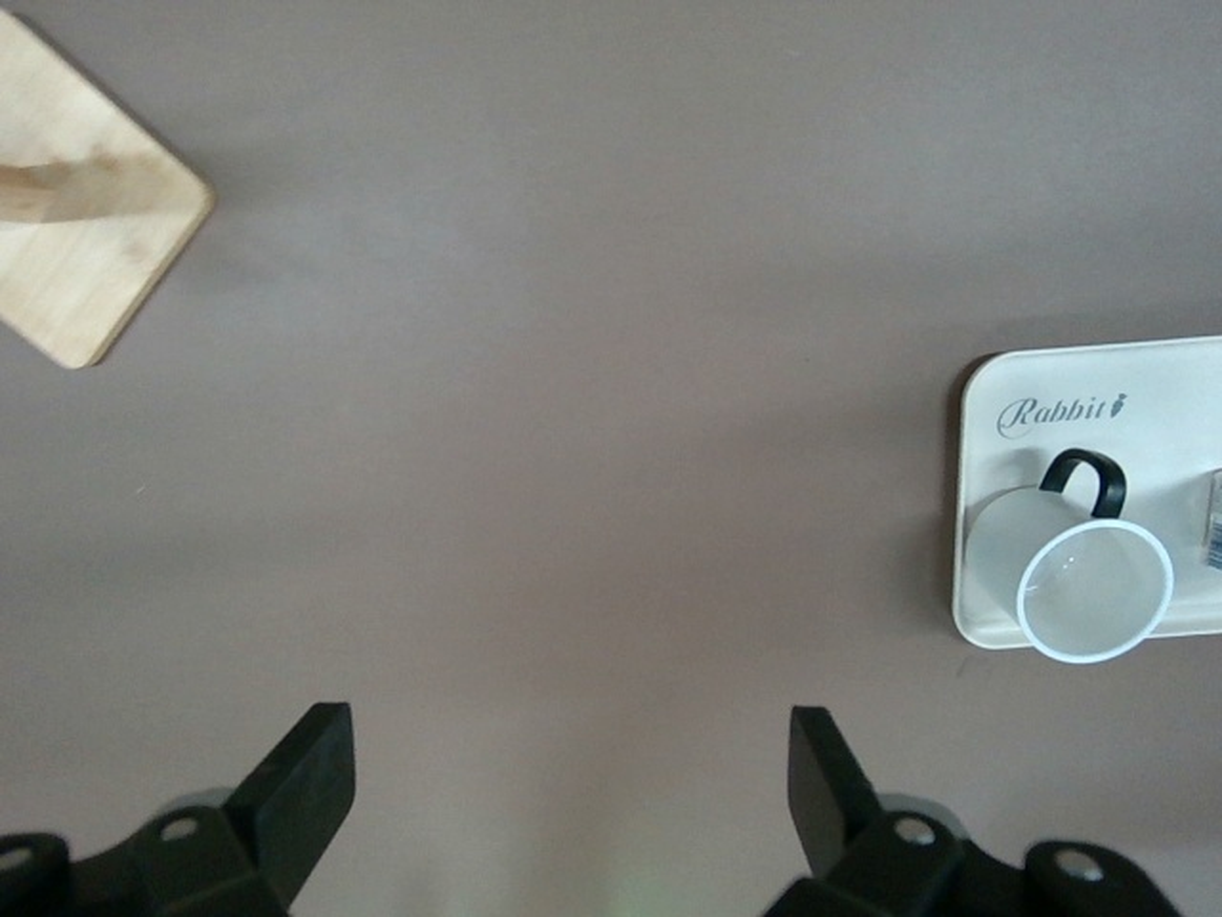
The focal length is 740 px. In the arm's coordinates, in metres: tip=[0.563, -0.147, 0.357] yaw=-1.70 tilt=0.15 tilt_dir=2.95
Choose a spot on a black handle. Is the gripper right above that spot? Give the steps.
Black handle: at (1110, 505)
Where the gripper would land: (606, 432)
Offset right in the image ≈ 0.307 m
Offset up in the image ≈ -0.034 m
Image right, in the arm's axes = (cos(yaw), sin(yaw)) = (cos(-1.70), sin(-1.70)) = (-0.129, -0.992)
Image up, in the arm's axes = (-sin(yaw), cos(yaw)) = (0.992, -0.129)
Move = offset right × image right + offset up × image up = 0.307 × (-0.129, -0.992) + (-0.034) × (0.992, -0.129) = (-0.073, -0.300) m
Target = tip + move = (0.563, -0.147) + (-0.073, -0.300) = (0.490, -0.447) m
Distance to move = √((-0.073)² + (-0.300)²) = 0.309 m
Lined up (within 0.02 m)? 0.309 ≥ 0.02, so no
